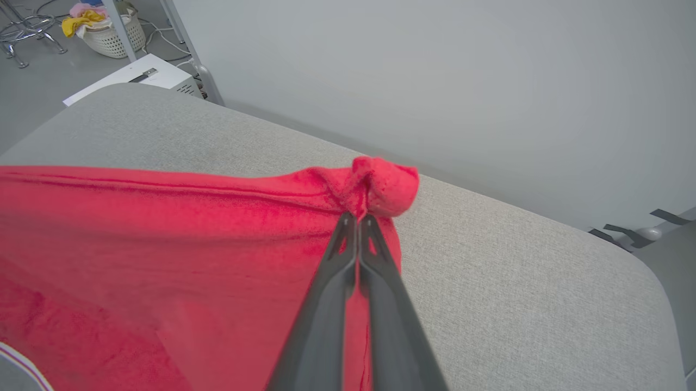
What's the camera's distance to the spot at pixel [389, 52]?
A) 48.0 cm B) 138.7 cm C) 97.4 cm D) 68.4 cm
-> A)
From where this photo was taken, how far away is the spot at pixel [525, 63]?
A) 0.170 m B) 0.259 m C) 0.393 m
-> C)
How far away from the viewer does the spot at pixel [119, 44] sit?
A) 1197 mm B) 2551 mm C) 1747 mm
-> A)
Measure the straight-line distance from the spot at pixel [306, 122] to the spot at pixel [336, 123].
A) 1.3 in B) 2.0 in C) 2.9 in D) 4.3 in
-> D)
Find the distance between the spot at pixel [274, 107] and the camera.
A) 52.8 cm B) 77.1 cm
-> B)
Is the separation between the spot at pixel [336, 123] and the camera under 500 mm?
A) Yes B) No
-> B)
